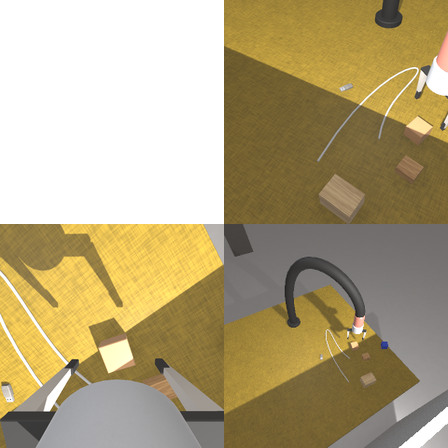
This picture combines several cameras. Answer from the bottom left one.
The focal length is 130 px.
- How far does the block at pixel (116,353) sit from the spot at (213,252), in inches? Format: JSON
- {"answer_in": 7.5}
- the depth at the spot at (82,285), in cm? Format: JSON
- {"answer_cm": 20.1}
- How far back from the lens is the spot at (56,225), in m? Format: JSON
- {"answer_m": 0.184}
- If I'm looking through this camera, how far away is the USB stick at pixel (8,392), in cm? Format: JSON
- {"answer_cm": 24.7}
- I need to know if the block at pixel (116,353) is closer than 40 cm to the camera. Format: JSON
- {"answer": true}
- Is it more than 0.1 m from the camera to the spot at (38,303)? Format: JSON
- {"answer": true}
